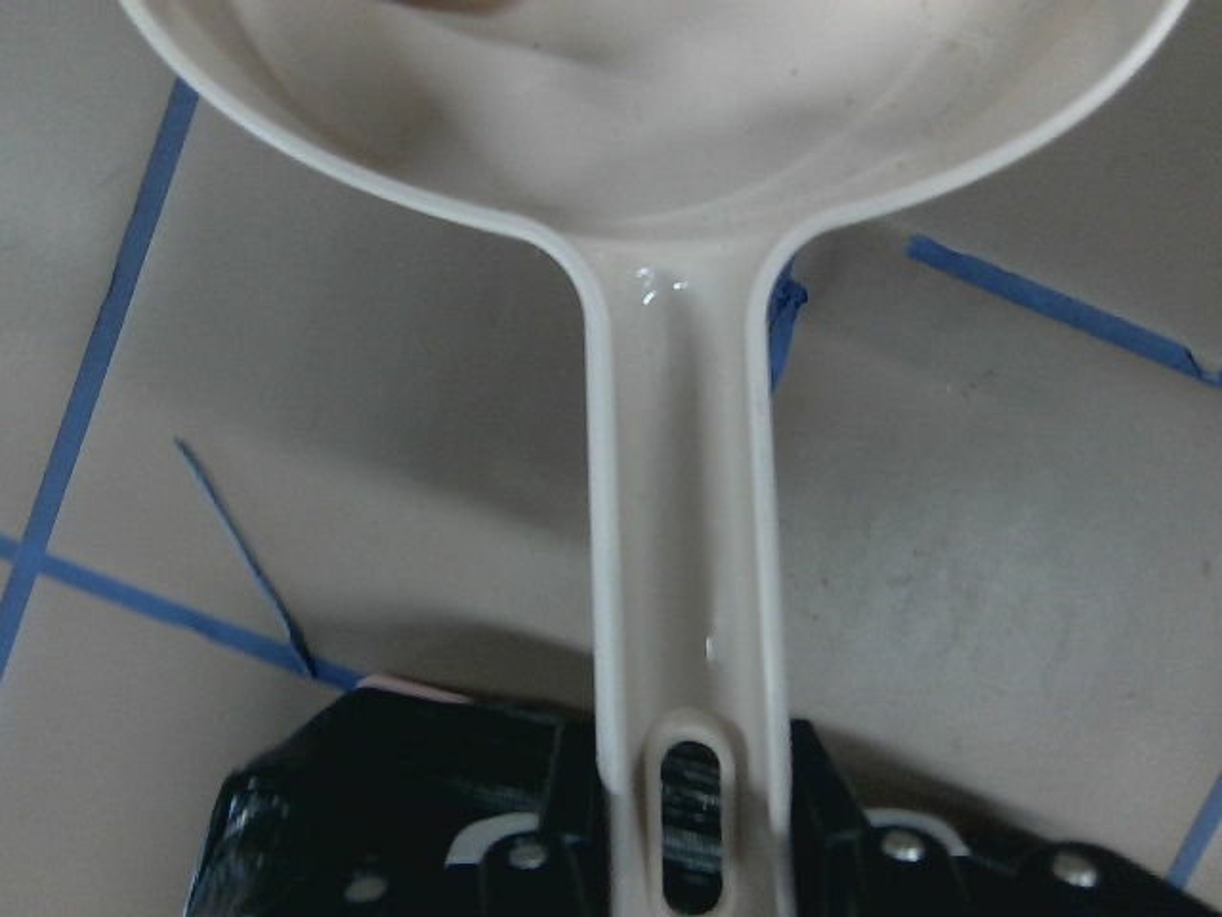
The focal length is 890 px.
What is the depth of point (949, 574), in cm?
34.3
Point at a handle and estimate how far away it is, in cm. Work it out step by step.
Position in the image: (690, 654)
Endpoints: (594, 584), (777, 578)
Size in the image = √((777 − 594)² + (584 − 578)²) = 183 px
Actual size ≈ 3.0 cm
Depth = focal length × actual size / size in the image = 890 × 3.0 / 183 = 14.6 cm
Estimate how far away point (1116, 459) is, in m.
0.34
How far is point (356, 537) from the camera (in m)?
0.34
